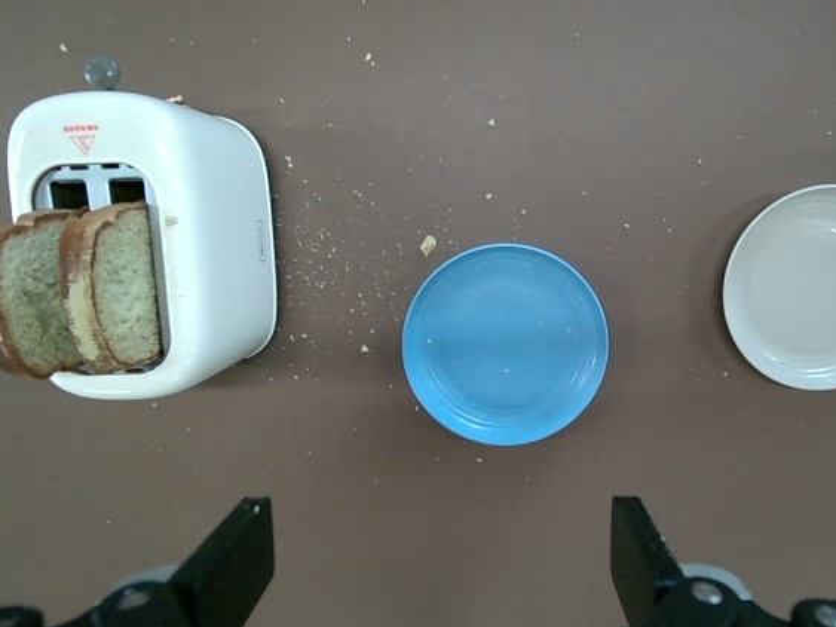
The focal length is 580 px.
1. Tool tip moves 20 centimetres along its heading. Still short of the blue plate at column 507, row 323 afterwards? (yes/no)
yes
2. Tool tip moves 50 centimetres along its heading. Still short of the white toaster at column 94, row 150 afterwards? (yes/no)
no
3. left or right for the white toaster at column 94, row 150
left
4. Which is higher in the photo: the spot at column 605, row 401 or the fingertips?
the spot at column 605, row 401
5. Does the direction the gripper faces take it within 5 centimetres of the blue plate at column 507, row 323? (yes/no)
yes
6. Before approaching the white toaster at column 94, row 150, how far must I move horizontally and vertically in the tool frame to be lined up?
25.7 centimetres left / 13.9 centimetres up
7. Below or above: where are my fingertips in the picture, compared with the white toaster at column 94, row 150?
below
